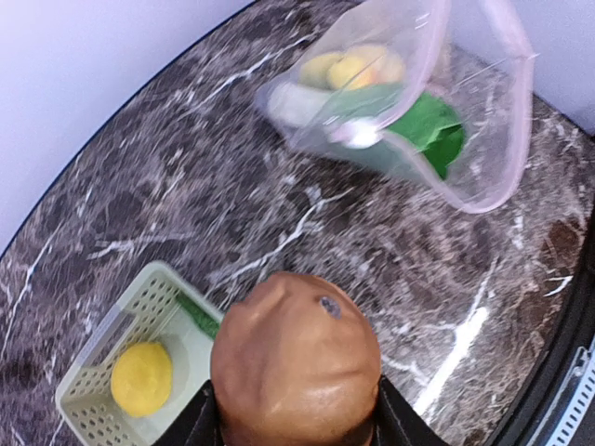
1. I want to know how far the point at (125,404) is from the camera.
The depth is 260 mm.
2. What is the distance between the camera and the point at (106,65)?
The depth is 421 mm.
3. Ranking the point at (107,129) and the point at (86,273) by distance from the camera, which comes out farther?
The point at (107,129) sits farther back.
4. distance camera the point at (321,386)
About 67 mm from the camera.
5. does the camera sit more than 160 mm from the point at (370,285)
Yes
